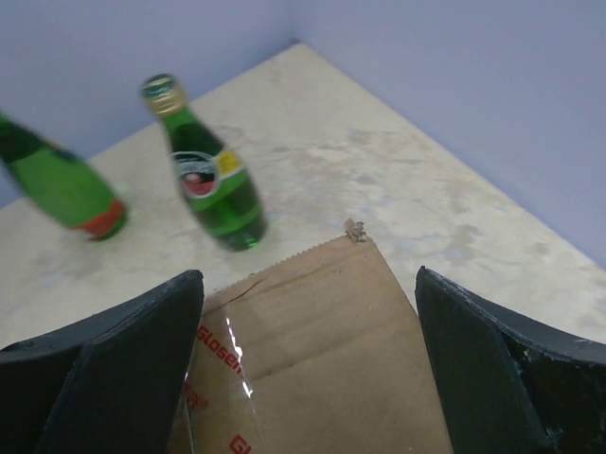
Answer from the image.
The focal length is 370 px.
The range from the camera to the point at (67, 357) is 2.6 inches.
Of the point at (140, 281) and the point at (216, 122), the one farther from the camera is the point at (216, 122).
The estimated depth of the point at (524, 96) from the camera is 12.0 inches.
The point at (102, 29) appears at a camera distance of 17.3 inches.
